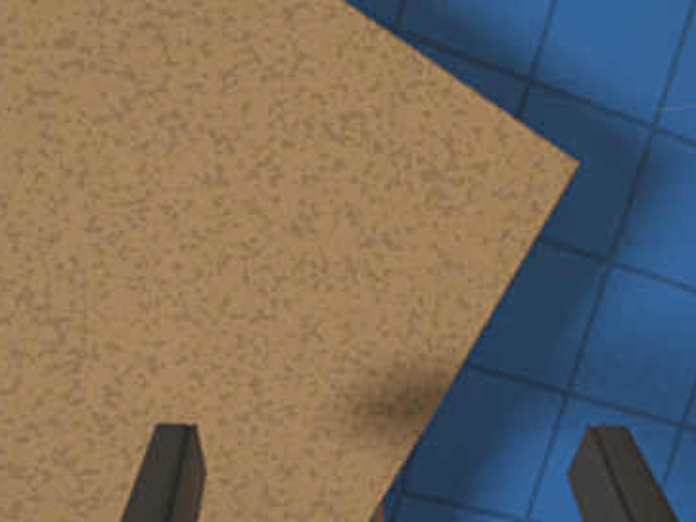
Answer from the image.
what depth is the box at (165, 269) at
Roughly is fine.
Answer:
12 cm
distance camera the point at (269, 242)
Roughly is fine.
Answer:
12 cm
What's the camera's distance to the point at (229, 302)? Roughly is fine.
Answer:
12 cm
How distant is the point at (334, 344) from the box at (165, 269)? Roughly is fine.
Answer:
4 cm
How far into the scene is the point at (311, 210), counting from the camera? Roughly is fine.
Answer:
13 cm
